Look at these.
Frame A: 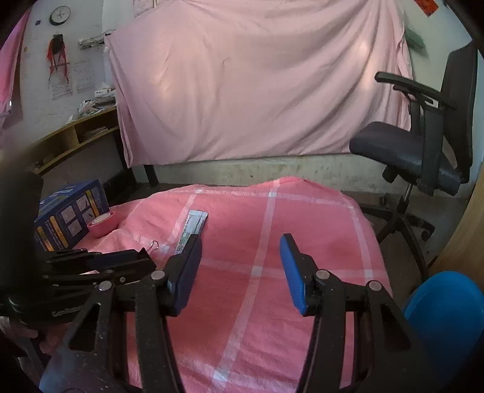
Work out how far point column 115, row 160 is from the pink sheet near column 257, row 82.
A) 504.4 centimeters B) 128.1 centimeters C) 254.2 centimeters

B

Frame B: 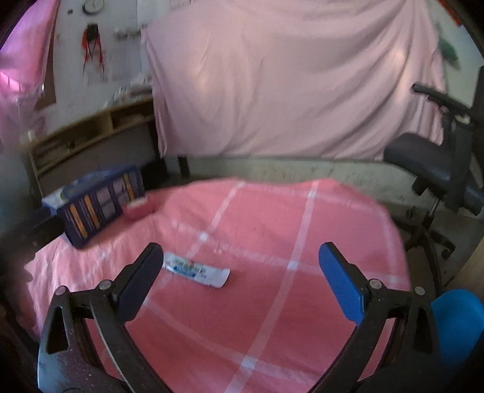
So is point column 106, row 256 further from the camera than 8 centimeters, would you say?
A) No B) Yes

B

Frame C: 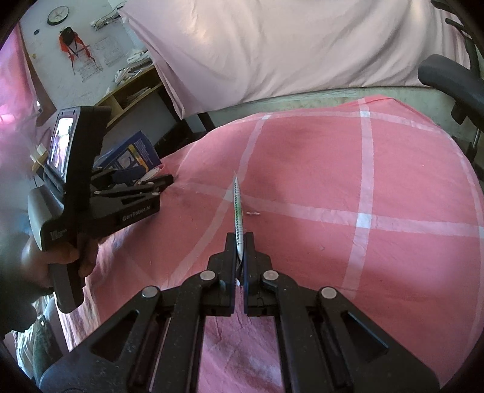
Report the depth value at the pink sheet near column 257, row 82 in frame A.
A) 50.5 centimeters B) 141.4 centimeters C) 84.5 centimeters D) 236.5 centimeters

C

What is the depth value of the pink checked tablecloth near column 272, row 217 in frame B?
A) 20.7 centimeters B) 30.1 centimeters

A

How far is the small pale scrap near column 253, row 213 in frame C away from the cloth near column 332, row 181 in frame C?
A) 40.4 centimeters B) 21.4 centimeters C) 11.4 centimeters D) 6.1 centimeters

D

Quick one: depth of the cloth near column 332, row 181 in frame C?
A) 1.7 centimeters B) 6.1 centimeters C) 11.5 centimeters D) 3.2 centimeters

C

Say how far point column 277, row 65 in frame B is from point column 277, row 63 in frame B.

0.7 centimeters

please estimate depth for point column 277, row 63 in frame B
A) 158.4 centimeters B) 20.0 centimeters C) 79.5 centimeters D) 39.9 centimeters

C

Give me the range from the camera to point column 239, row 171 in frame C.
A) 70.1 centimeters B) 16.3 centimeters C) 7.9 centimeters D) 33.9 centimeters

B

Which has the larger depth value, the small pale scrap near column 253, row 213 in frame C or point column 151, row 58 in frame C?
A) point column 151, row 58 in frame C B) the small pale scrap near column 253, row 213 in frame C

A

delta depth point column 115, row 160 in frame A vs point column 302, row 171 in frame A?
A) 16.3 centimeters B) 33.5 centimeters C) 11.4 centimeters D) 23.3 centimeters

D

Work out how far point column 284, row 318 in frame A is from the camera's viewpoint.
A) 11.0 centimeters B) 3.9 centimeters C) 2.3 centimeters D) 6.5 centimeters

A

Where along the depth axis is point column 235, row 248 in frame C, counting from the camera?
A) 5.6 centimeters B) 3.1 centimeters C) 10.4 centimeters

C

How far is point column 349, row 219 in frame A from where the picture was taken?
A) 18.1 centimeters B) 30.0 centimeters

A

